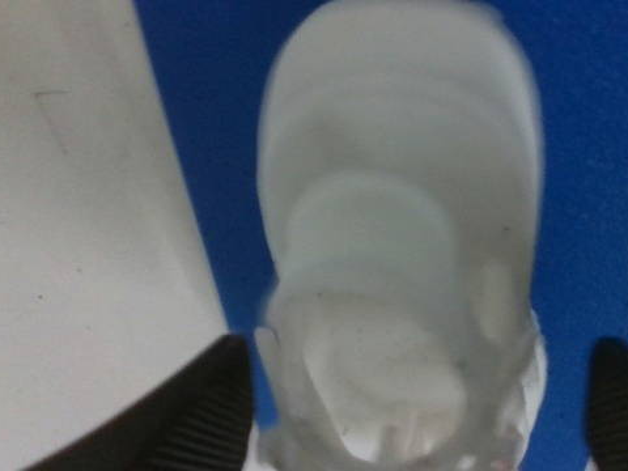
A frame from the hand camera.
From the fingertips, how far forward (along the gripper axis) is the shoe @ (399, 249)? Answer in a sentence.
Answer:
To be level with the shoe @ (399, 249), the gripper must still advance 2.2 cm.
